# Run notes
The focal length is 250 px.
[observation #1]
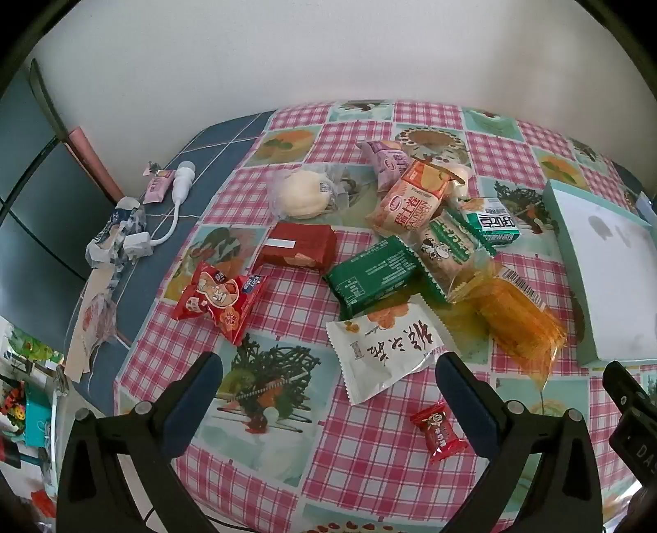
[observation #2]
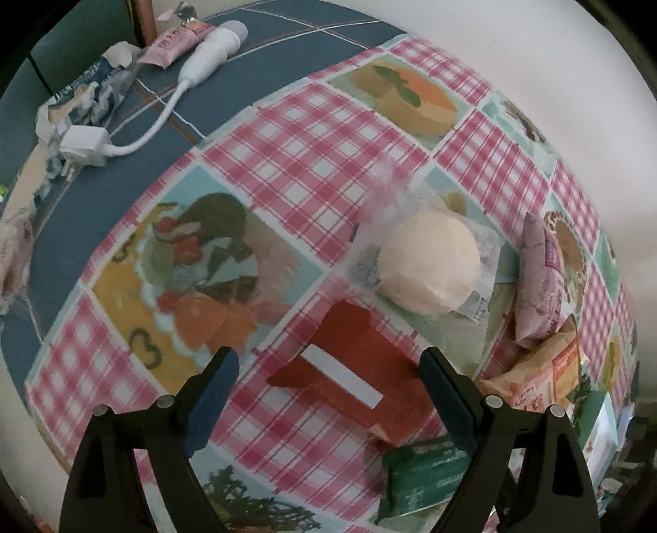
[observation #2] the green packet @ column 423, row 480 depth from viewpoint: 10.0 centimeters
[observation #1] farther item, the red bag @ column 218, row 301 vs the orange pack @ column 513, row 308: the red bag
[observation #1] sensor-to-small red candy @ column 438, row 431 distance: 13.6 centimeters
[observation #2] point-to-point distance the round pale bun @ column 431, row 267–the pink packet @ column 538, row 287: 10.0 centimeters
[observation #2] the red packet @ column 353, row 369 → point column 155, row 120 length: 23.5 centimeters
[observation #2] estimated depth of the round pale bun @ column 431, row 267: 10.7 centimeters
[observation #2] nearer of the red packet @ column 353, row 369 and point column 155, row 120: the red packet @ column 353, row 369
